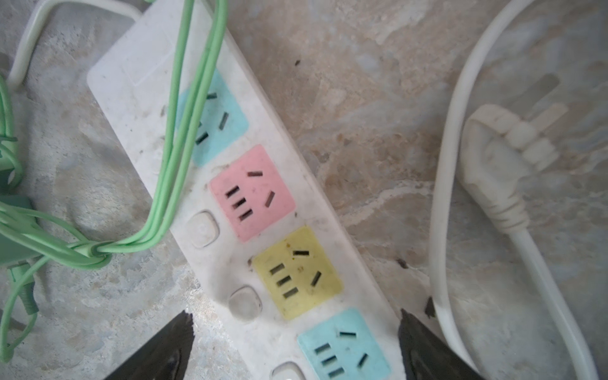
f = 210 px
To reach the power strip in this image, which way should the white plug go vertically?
down
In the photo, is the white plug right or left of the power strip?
right
